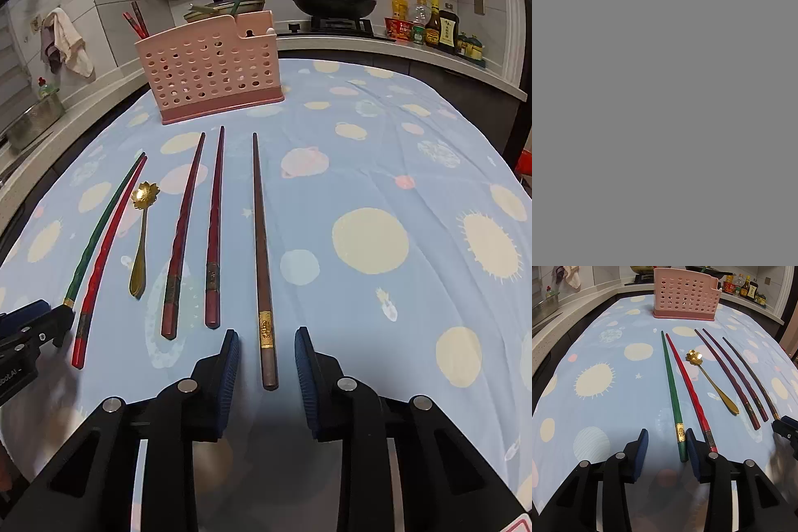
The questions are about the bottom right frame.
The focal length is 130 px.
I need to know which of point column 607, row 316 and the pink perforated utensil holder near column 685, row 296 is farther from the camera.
point column 607, row 316
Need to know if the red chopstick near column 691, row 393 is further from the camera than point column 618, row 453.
yes
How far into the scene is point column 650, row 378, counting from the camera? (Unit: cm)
16.5 cm
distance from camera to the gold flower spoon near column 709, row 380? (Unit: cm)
16.9 cm
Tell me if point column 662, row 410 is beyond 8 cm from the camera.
yes
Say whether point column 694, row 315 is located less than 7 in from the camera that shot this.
no
